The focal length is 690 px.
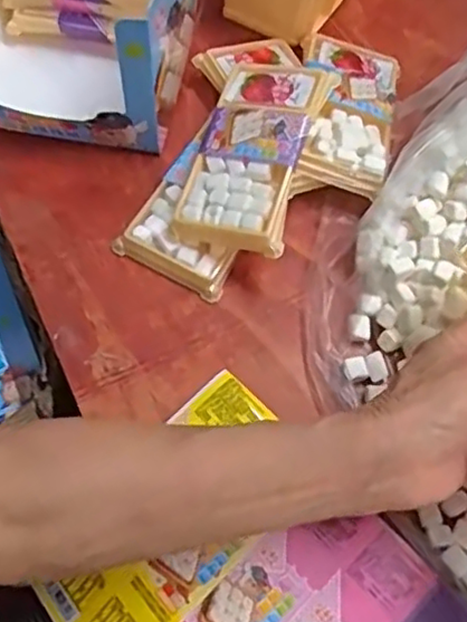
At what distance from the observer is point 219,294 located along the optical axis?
0.45 meters

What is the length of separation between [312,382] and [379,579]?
0.12m

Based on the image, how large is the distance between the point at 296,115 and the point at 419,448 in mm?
231

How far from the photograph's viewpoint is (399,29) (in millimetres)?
557

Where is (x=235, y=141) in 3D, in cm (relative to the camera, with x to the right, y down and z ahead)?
(0.1, -11.1, 44.8)

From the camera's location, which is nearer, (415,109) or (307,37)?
(415,109)

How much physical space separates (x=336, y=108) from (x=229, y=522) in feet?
0.98

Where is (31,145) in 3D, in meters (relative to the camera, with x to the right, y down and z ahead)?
(-0.150, -0.123, 0.510)

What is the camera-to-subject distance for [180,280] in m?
0.46

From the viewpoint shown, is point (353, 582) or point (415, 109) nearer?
point (353, 582)

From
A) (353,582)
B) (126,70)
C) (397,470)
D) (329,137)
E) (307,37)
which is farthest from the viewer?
(307,37)

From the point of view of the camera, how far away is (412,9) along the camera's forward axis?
1.825 feet

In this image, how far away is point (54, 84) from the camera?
56.6cm

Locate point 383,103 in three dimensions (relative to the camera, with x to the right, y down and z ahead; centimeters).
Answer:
(10.7, -14.9, 48.7)

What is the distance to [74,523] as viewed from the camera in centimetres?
31.5

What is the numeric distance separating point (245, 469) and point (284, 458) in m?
0.02

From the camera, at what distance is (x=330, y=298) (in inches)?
17.58

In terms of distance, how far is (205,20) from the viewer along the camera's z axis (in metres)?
0.55

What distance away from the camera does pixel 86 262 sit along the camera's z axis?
0.47 metres

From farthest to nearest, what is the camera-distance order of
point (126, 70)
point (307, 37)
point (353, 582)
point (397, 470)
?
point (307, 37), point (126, 70), point (353, 582), point (397, 470)

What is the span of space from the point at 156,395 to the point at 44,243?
13.4 centimetres

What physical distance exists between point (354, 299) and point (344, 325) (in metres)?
0.02

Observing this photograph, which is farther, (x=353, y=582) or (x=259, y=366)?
(x=259, y=366)
